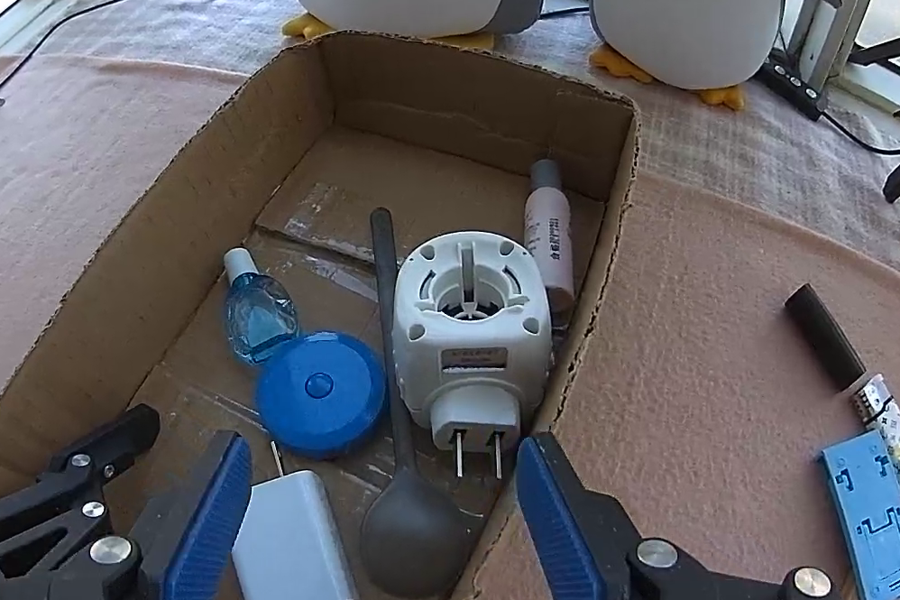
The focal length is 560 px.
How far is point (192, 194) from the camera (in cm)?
22.9
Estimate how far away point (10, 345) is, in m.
0.257
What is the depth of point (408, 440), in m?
0.197
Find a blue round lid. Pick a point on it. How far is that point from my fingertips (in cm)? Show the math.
Where the fingertips would meet: pixel (387, 452), depth ≈ 12.9 cm
Blue round lid: pixel (322, 390), depth ≈ 20.5 cm
Ahead = object depth − fingertip depth = 20.5 − 12.9 = 7.6 cm
Right of the fingertips ≈ -2.4 cm
Down from the fingertips ≈ -0.2 cm
Straight-line distance = √(ahead² + right² + down²) = √(7.6² + (-2.4)² + (-0.2)²) = 8.0 cm
